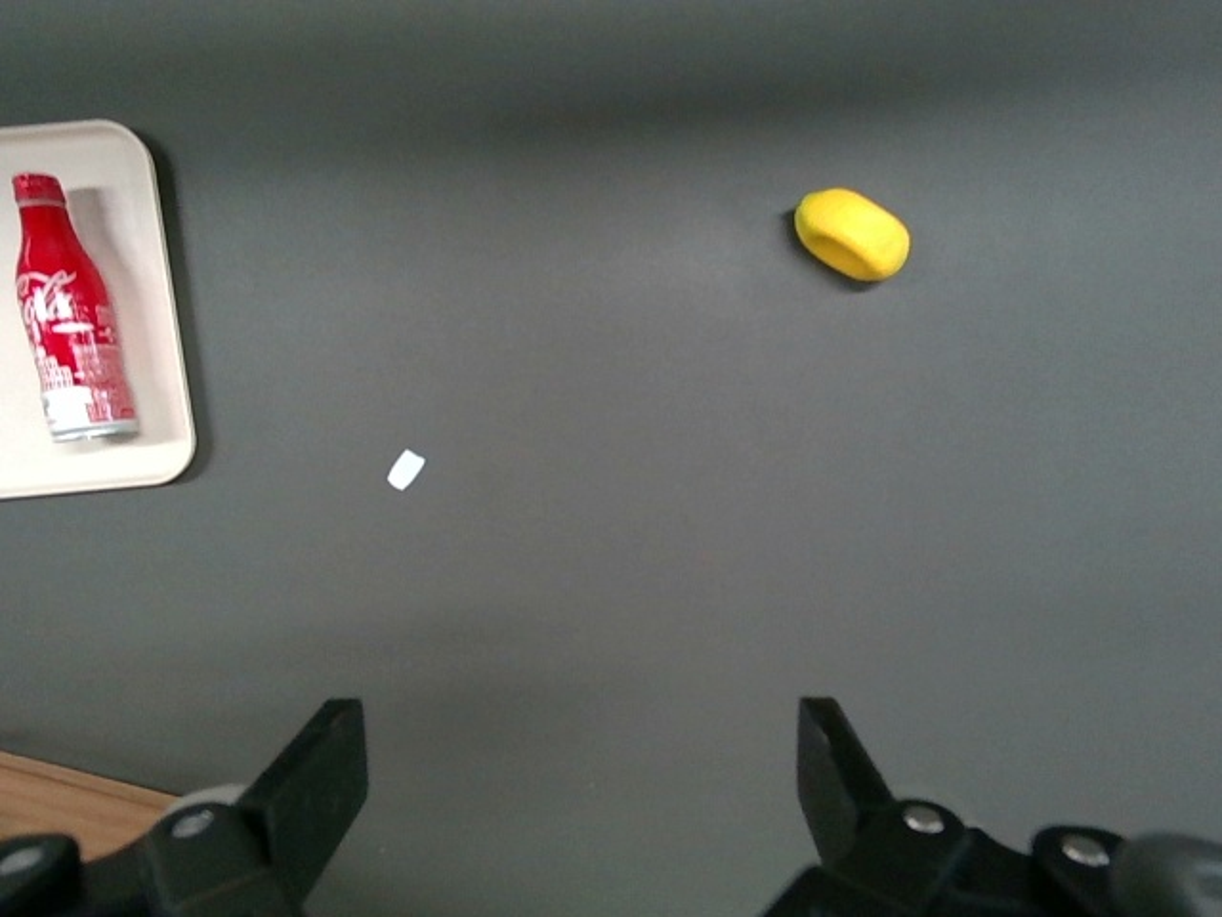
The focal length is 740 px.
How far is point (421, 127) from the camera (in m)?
0.550
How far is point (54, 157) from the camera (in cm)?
54.8
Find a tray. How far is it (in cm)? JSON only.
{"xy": [168, 289], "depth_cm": 55.4}
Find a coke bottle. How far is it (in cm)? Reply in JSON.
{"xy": [71, 306], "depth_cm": 50.7}
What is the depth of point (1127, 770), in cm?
60.2
